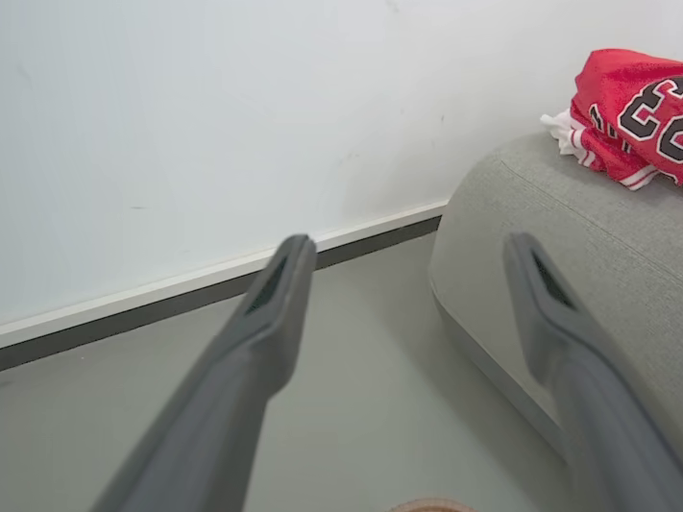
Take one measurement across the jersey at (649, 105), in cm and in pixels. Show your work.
Real span ≈ 13.3 cm
Edge pixels: (632, 189), (660, 58)
Span in the image = √((660 - 632)² + (189 - 58)²) = 134 px
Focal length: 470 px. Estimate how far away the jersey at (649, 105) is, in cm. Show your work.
Distance from the camera = focal length · real span / span in the image = 470 · 13.3 / 134 = 46.6 cm
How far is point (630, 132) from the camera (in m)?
0.46
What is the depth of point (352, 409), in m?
0.61
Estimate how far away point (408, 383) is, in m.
0.66
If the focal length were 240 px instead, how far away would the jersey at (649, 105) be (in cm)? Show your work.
Distance from the camera = focal length · real span / span in the image = 240 · 13.3 / 134 = 23.8 cm
